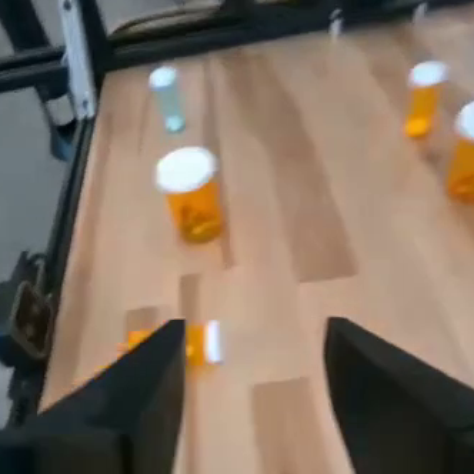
In order to align with the white cap at pixel 187,166, should the arm translate left or right?
=> left
How far ahead of the fingertips is the white cap at pixel 187,166, measured along the gripper's pointing direction?
=> 258 mm
